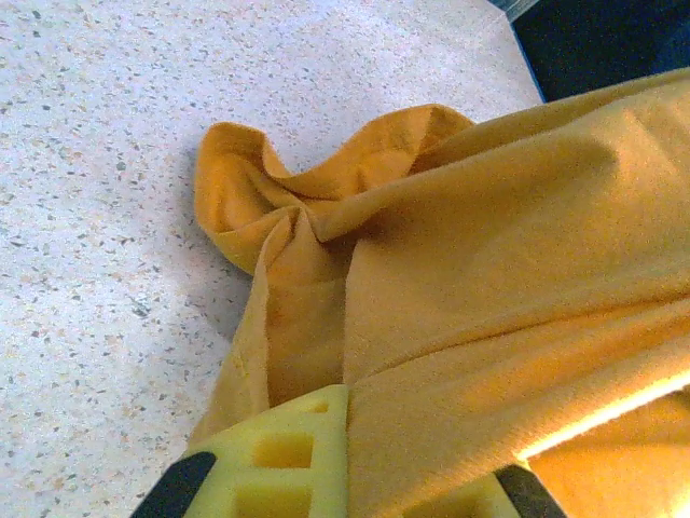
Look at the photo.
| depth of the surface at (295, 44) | 32 centimeters |
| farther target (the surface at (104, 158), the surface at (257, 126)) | the surface at (257, 126) |
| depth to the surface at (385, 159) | 22 centimeters |
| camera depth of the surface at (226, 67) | 27 centimeters |
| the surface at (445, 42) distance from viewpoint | 50 centimeters |
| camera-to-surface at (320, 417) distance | 8 centimeters |
